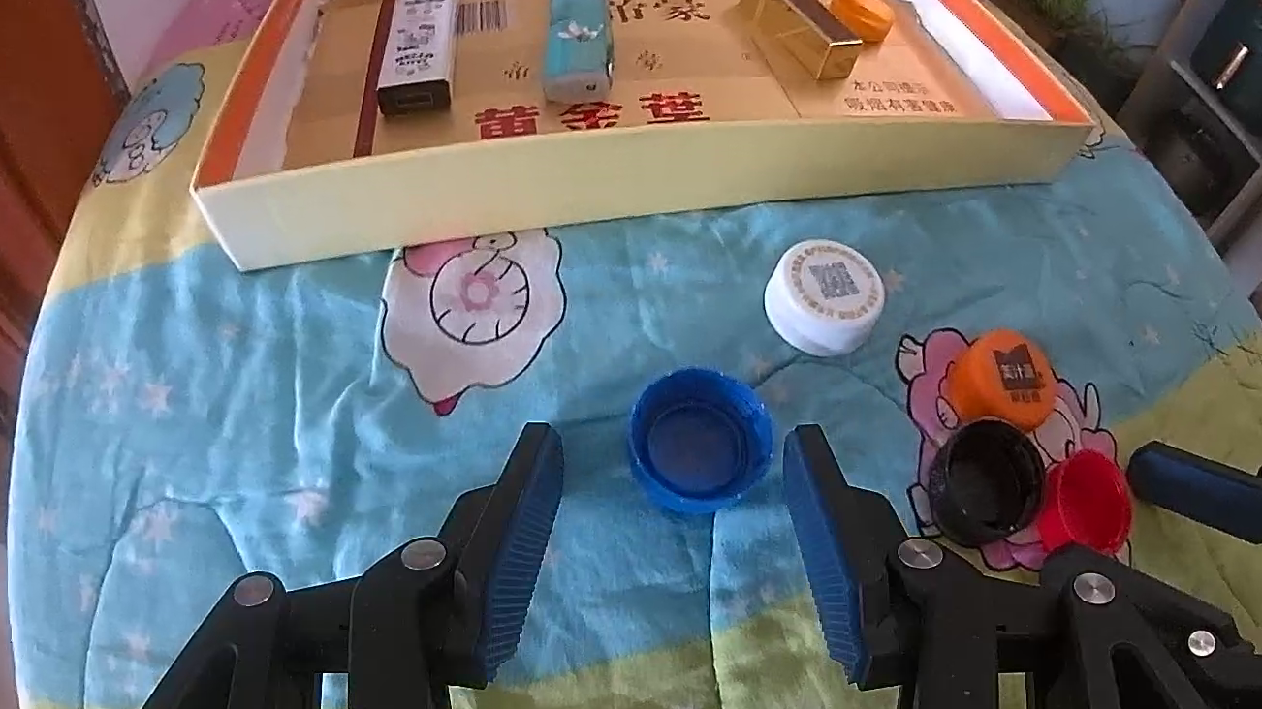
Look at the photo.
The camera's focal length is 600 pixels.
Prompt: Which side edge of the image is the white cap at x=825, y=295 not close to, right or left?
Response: left

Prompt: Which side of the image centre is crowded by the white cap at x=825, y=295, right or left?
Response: right

